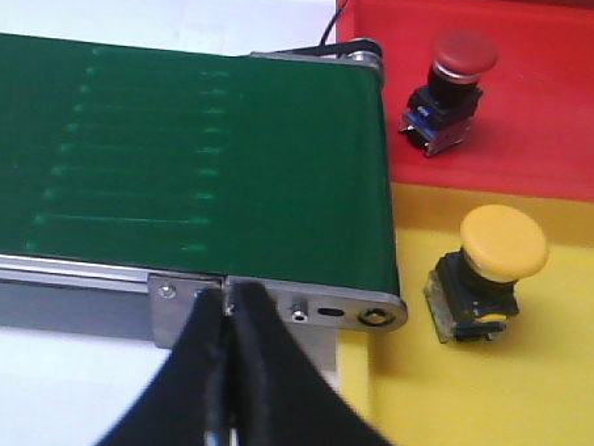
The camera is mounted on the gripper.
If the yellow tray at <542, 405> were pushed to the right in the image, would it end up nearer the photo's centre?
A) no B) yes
A)
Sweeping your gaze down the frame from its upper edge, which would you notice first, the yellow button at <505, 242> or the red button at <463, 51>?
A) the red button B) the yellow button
A)
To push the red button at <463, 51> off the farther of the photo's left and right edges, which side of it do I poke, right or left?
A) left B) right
B)
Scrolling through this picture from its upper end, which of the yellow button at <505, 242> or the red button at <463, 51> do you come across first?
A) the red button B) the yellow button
A)
